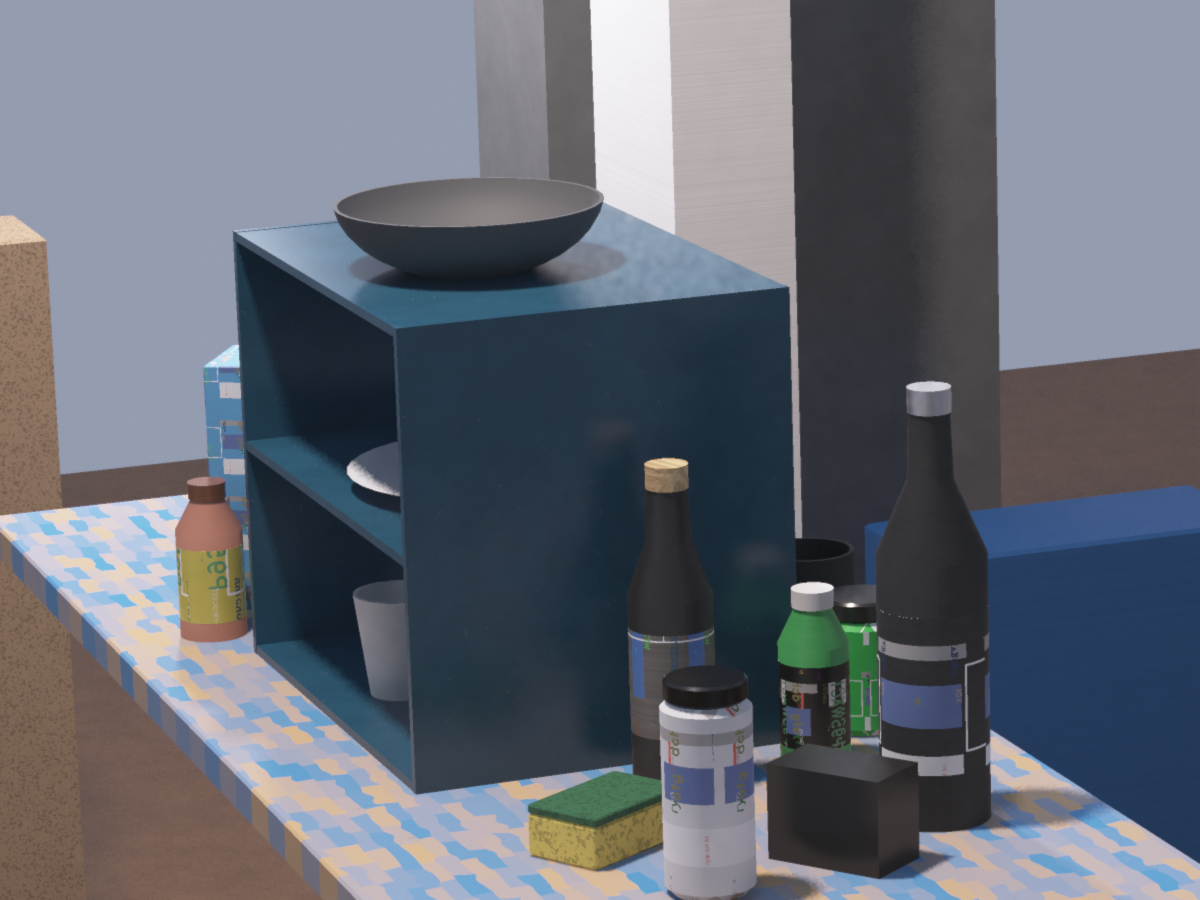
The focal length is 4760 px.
distance from camera to the block at (843, 810): 3.1 m
depth reading for the sponge at (598, 821): 3.2 m
depth gap pixel (284, 623) vs the jar at (707, 783): 0.6 m
true distance the jar at (707, 783) to the sponge at (598, 821): 0.1 m
